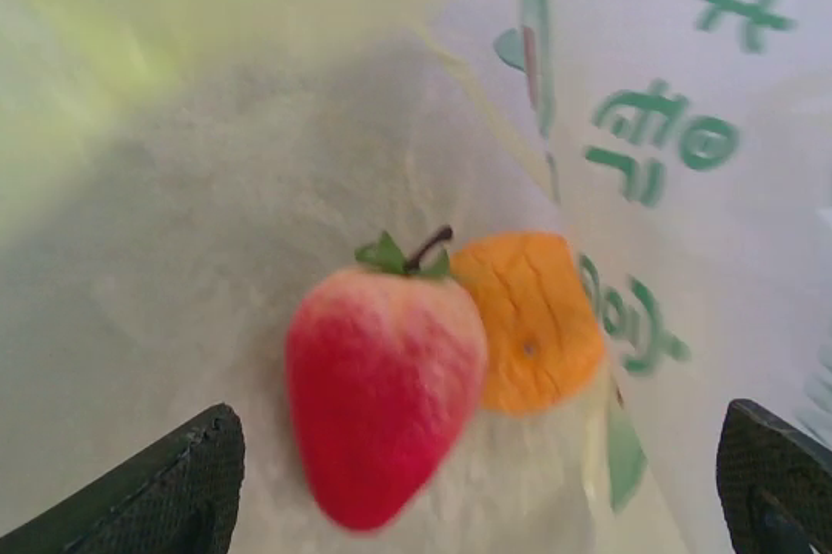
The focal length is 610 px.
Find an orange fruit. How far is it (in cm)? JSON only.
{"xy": [521, 279], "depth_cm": 18.9}
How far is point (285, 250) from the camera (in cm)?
20.8
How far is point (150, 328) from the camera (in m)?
0.17
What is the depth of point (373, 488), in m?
0.15
